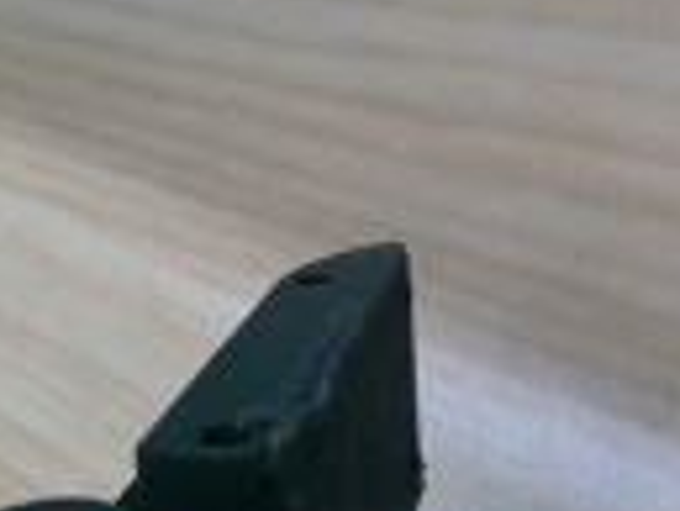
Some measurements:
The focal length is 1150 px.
Operator: What's the 3D distance pixel <350, 244> to pixel <450, 413>? Tell me briefly.
Robot: Roughly 2.8cm in a straight line.
Operator: Estimate the distance between the camera and pixel <614, 144>. Tell me briefly.
Robot: The depth is 14.3cm.
Operator: the depth at pixel <519, 271>? Tell me briefly.
Robot: Maybe 13.5cm.
Operator: From where this photo was taken, how far away is pixel <445, 429>? Tell me briefly.
Robot: The camera is 12.6cm from pixel <445, 429>.
Operator: Please give distance of pixel <445, 429> from pixel <71, 387>. Tell me briefly.
Robot: About 4.4cm, straight-line.
Operator: Distance of pixel <71, 387> from the lens? Tell me briefly.
Robot: Around 14.2cm.
